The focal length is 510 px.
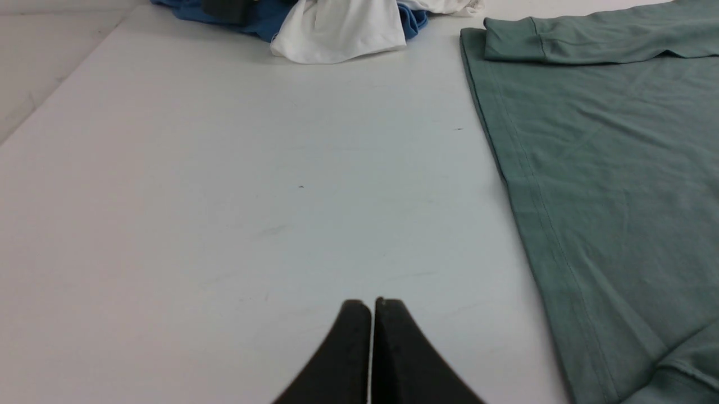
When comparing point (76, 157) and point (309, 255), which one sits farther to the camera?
point (76, 157)

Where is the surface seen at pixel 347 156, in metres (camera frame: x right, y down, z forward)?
(-0.011, -0.041, 0.396)

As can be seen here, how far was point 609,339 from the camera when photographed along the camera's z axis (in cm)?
25.5

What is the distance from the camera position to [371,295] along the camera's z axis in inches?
11.34

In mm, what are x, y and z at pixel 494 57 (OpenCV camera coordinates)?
(131, -150, 503)

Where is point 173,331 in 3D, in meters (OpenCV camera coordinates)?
(-0.102, 0.067, 0.276)

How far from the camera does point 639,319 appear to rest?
0.264 m

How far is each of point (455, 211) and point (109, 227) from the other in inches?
9.22

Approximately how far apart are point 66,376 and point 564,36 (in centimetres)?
51.0

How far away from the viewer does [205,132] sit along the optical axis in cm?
43.6

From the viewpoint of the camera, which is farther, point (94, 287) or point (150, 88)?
point (150, 88)

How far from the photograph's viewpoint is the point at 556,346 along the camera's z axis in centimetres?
25.5

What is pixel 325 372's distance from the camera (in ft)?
0.271

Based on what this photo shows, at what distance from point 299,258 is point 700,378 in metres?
0.213

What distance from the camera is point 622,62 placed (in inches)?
19.32

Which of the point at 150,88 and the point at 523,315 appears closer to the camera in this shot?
the point at 523,315

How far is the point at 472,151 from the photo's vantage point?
0.393 metres

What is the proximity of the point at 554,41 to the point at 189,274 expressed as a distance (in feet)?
1.364

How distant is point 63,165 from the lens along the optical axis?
0.406 metres

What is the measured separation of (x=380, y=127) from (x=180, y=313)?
0.734ft

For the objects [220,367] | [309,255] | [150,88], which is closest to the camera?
[220,367]

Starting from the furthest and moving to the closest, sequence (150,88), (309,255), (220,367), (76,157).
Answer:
(150,88) > (76,157) > (309,255) > (220,367)

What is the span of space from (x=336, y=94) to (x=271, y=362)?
28.7 cm
